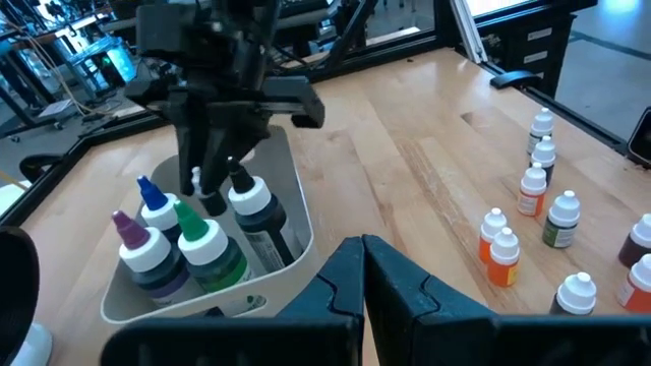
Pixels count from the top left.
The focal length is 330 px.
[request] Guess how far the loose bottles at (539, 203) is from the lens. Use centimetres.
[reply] 27.2 centimetres
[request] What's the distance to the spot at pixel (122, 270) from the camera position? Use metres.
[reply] 0.242 metres
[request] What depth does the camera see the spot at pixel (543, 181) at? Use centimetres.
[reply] 26.0 centimetres
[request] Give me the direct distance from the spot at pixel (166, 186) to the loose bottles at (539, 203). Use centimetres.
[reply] 35.0 centimetres
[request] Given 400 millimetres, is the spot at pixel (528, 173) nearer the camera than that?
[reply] yes
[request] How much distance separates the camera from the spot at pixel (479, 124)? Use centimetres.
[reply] 40.4 centimetres
